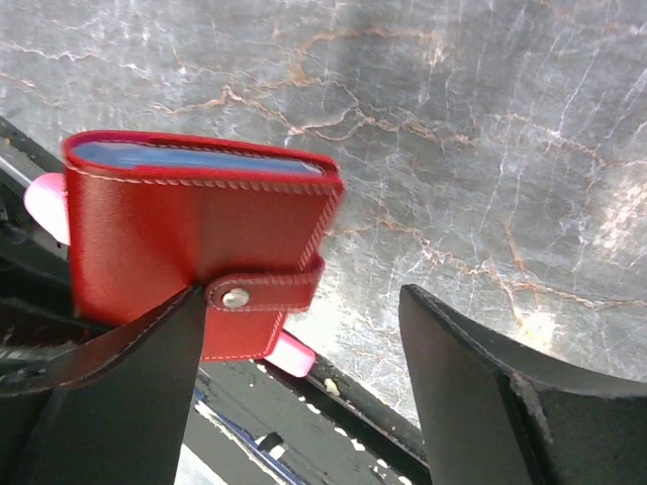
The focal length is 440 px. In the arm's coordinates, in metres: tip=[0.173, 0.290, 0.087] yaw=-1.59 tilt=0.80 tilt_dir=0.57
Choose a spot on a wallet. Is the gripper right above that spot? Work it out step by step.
Wallet: at (199, 211)
Spot straight below the gripper: (309, 290)
Offset right in the picture ≈ -0.012 m
Offset up in the picture ≈ 0.033 m
Picture right, in the arm's axes = (cos(yaw), sin(yaw)) = (cos(-1.59), sin(-1.59)) = (-0.019, -1.000)
Picture up, in the arm's axes = (-sin(yaw), cos(yaw)) = (1.000, -0.019)
Move = offset right · picture right + offset up · picture up = -0.012 · (-0.019, -1.000) + 0.033 · (1.000, -0.019) = (0.033, 0.011) m
Target = tip + move = (0.173, 0.290) + (0.033, 0.011) = (0.206, 0.301) m
Length of the move = √(0.033² + 0.011²) = 0.035 m
Lined up (within 0.02 m)? 0.035 ≥ 0.02, so no
